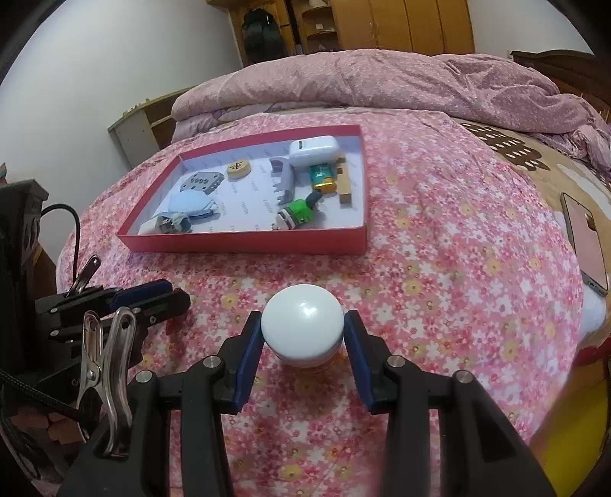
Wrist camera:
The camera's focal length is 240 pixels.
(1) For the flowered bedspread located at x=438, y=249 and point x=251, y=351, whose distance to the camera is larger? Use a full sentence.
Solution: Seen from the camera, of the flowered bedspread located at x=438, y=249 and point x=251, y=351 the further one is the flowered bedspread located at x=438, y=249.
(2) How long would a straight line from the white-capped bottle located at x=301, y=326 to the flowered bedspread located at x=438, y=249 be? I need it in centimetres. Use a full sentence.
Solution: The estimated distance from the flowered bedspread located at x=438, y=249 to the white-capped bottle located at x=301, y=326 is 12.6 cm.
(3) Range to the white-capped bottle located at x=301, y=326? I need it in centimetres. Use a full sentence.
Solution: From the lens, the white-capped bottle located at x=301, y=326 is about 10.3 cm away.
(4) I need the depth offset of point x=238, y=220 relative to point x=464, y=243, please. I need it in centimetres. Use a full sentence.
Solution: Subtracting the depth of point x=464, y=243 from that of point x=238, y=220 gives 7.3 cm.
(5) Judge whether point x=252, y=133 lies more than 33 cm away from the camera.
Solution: yes
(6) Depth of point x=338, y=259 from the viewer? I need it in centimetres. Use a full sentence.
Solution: The photo places point x=338, y=259 at a depth of 18.0 cm.
